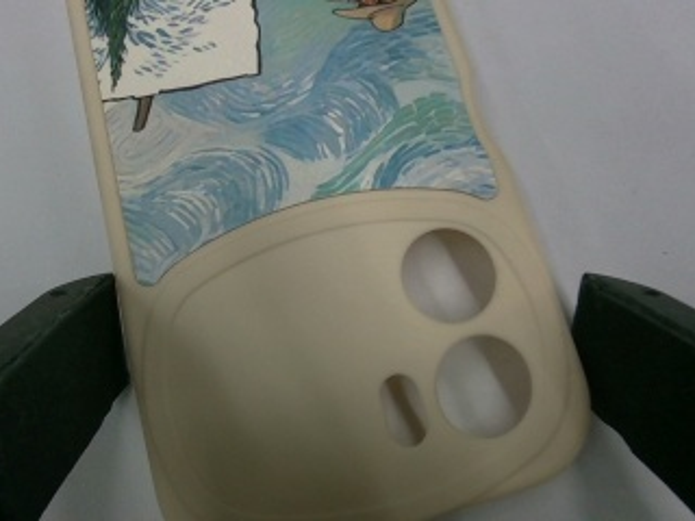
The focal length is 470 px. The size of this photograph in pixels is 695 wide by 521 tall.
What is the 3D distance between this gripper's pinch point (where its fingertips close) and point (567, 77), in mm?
73

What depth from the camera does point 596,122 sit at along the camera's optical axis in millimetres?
114

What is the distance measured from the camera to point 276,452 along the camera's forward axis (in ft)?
0.271

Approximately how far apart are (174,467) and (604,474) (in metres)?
0.083

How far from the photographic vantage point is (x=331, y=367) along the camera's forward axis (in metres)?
0.085

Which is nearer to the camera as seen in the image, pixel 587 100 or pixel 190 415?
pixel 190 415

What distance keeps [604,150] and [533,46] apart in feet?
0.099

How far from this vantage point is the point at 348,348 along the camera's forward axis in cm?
8.6

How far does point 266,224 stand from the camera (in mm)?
89

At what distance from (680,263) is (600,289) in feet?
0.135

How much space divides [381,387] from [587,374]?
0.117 feet

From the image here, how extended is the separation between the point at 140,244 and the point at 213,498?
0.049m

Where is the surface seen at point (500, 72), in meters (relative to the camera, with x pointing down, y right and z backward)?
(-0.044, 0.036, -0.115)

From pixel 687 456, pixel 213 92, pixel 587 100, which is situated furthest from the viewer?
pixel 587 100

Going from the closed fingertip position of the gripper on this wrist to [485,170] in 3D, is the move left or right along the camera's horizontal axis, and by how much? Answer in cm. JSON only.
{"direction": "right", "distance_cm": 2.9}

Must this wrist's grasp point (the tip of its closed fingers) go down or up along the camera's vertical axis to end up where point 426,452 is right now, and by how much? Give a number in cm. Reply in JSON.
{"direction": "down", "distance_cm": 2.8}

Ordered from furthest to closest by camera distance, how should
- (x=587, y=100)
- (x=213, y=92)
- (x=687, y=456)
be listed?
(x=587, y=100), (x=213, y=92), (x=687, y=456)

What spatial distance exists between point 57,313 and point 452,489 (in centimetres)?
7.2

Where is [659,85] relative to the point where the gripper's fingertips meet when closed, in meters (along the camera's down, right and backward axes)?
(-0.047, 0.075, -0.005)

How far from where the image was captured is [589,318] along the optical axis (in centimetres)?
8.5

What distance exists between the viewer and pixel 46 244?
3.79 inches

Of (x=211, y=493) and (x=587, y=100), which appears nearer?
(x=211, y=493)

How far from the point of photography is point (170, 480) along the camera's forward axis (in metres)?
0.083

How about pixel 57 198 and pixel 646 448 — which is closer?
pixel 646 448

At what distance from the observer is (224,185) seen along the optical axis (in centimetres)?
9.0

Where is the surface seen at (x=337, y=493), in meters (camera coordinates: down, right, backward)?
(0.041, -0.002, -0.083)

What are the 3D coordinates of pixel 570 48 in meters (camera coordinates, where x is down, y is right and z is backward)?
(-0.051, 0.053, -0.117)
